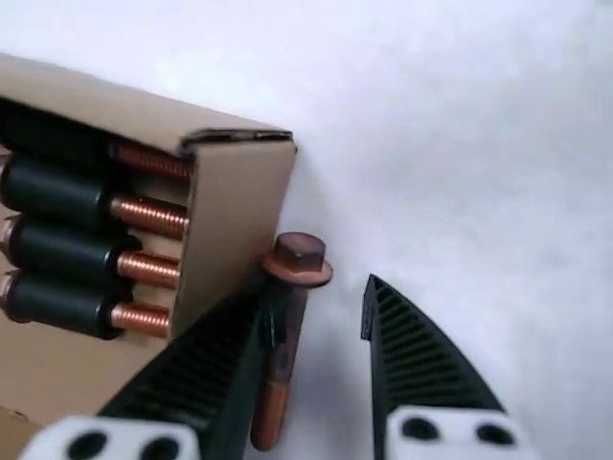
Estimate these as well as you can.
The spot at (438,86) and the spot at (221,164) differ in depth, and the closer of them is the spot at (221,164).
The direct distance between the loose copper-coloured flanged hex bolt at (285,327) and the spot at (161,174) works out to 6.2 cm.
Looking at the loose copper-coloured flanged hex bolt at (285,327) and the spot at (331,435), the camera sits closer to the loose copper-coloured flanged hex bolt at (285,327).
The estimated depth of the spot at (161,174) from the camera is 13.7 cm.
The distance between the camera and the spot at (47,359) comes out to 17.9 cm.
